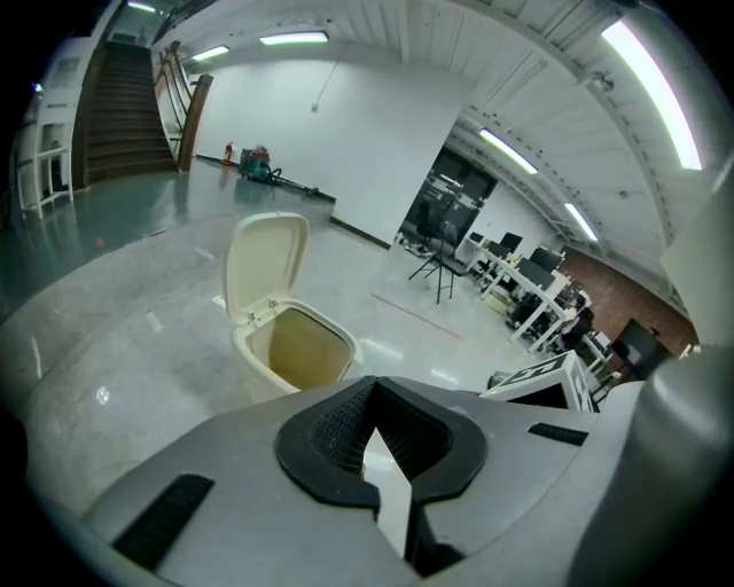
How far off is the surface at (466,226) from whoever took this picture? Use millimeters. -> 4010
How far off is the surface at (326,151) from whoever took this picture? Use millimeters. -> 2054
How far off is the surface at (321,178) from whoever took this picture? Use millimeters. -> 2243
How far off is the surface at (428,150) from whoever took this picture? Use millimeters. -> 1870
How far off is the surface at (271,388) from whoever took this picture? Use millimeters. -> 266
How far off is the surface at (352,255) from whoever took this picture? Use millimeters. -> 1862
